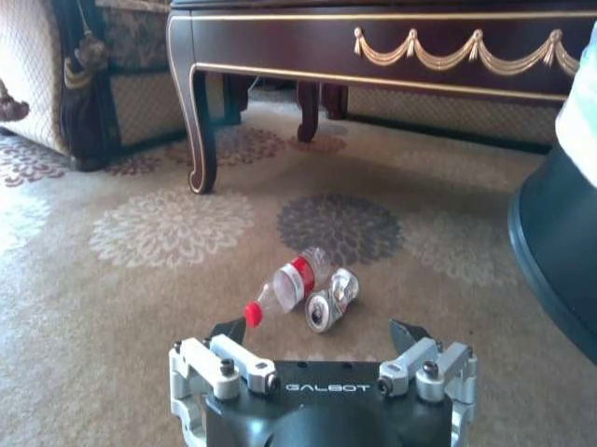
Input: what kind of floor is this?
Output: Patterned beige carpet
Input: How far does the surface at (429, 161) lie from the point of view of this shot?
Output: 133.7 cm
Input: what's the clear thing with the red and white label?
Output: A plastic bottle
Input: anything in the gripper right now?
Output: No, it's empty
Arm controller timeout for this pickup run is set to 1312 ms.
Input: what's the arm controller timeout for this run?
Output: The arm controller timeout is 1312 ms.
